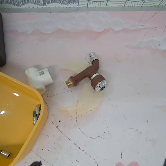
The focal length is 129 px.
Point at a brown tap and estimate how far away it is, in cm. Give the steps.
Pixel: (87, 75)
Opposite edges: (81, 71), (103, 89)
Apparent size = √((103 - 81)² + (89 - 71)²) = 28 px
True size ≈ 7.3 cm
Depth = focal length · true size / apparent size = 129 · 7.3 / 28 = 33.6 cm
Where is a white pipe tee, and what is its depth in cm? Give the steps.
Pixel: (38, 77)
Opposite edges: (33, 67), (45, 91)
Apparent size = √((45 - 33)² + (91 - 67)²) = 27 px
True size ≈ 6.4 cm
Depth = focal length · true size / apparent size = 129 · 6.4 / 27 = 30.6 cm
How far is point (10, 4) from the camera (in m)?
0.43
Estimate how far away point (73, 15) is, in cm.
42.8
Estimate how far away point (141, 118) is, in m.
0.33
